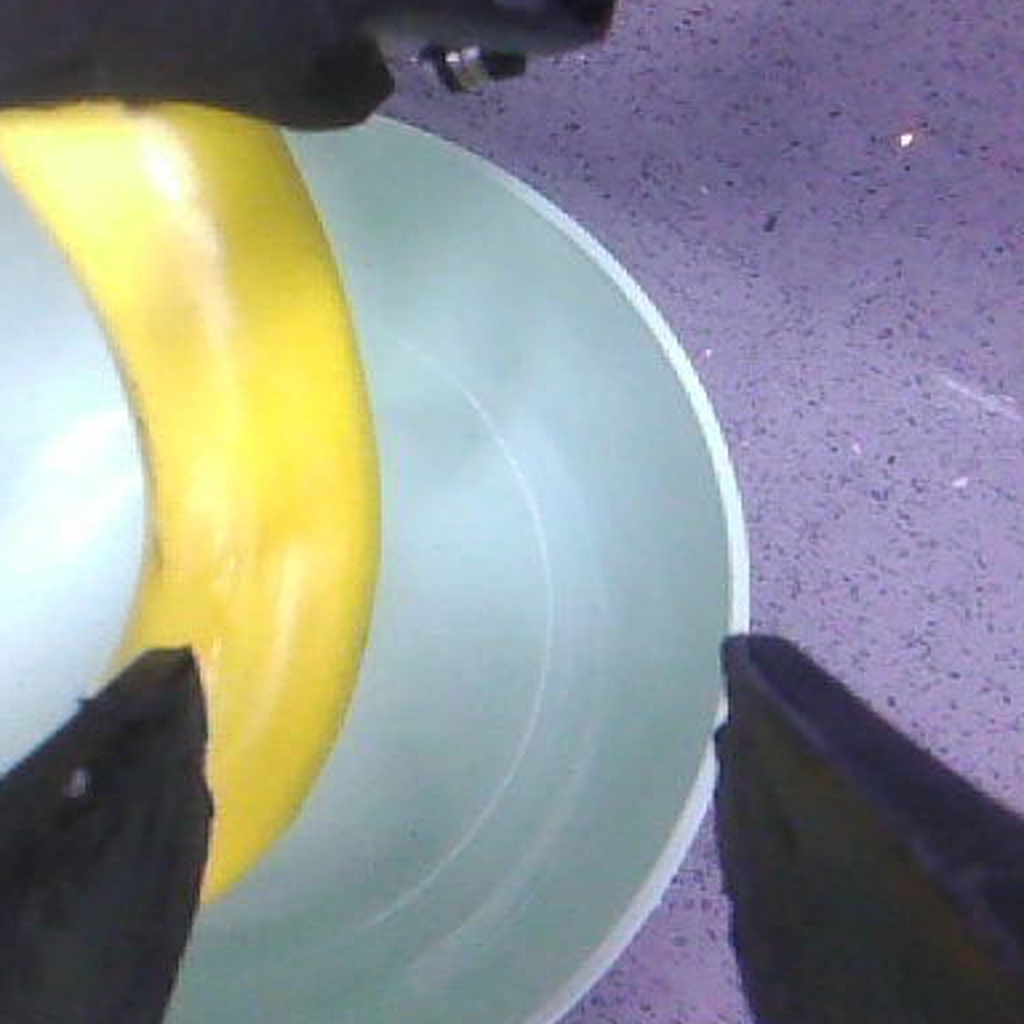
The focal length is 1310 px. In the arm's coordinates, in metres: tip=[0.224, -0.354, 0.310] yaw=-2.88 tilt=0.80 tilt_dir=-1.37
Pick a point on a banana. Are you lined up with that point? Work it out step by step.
Banana: at (252, 452)
Spot straight below the gripper: (379, 934)
Gap right in the picture ~ -0.025 m
Gap up in the picture ~ 0.052 m
Picture right, in the arm's axes = (cos(yaw), sin(yaw)) = (cos(-2.88), sin(-2.88)) = (-0.966, -0.259)
Picture up, in the arm's axes = (-sin(yaw), cos(yaw)) = (0.259, -0.966)
Move = gap right * picture right + gap up * picture up = -0.025 * (-0.966, -0.259) + 0.052 * (0.259, -0.966) = (0.038, -0.044) m
Target = tip + move = (0.224, -0.354) + (0.038, -0.044) = (0.262, -0.398) m
Distance to move = sqrt(0.038**2 + (-0.044)**2) = 0.058 m
Lined up (within 0.02 m)? 0.058 >= 0.02, so no
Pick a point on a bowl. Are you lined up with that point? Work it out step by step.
Bowl: at (516, 641)
Spot straight below the gripper: (379, 934)
Gap right in the picture ~ 0.028 m
Gap up in the picture ~ 0.062 m
Picture right, in the arm's axes = (cos(yaw), sin(yaw)) = (cos(-2.88), sin(-2.88)) = (-0.966, -0.259)
Picture up, in the arm's axes = (-sin(yaw), cos(yaw)) = (0.259, -0.966)
Move = gap right * picture right + gap up * picture up = 0.028 * (-0.966, -0.259) + 0.062 * (0.259, -0.966) = (-0.011, -0.067) m
Target = tip + move = (0.224, -0.354) + (-0.011, -0.067) = (0.213, -0.421) m
Distance to move = sqrt((-0.011)**2 + (-0.067)**2) = 0.068 m
Lined up (within 0.02 m)? 0.068 >= 0.02, so no
